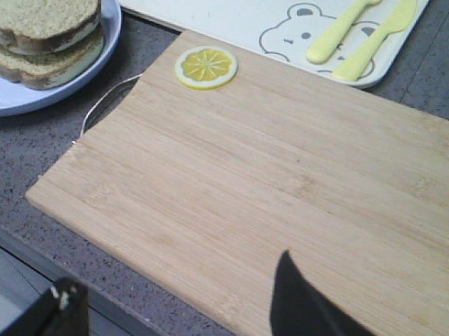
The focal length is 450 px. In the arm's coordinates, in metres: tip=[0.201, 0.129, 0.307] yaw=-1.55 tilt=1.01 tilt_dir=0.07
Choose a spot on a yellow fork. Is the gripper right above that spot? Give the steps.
Yellow fork: pixel (349, 16)
Spot straight below the gripper: below the image
Error right in the image: about 0.170 m
Error up in the image: about 0.370 m
Image right, in the arm's axes = (cos(yaw), sin(yaw)) = (cos(-1.55), sin(-1.55)) = (0.021, -1.000)
Image up, in the arm's axes = (-sin(yaw), cos(yaw)) = (1.000, 0.021)
Move = error right * image right + error up * image up = 0.170 * (0.021, -1.000) + 0.370 * (1.000, 0.021) = (0.374, -0.162) m
Target = tip + move = (0.201, 0.129) + (0.374, -0.162) = (0.575, -0.033) m
Length of the move = sqrt(0.374^2 + (-0.162)^2) = 0.408 m
Lined up (within 0.02 m)? 0.408 >= 0.02, so no
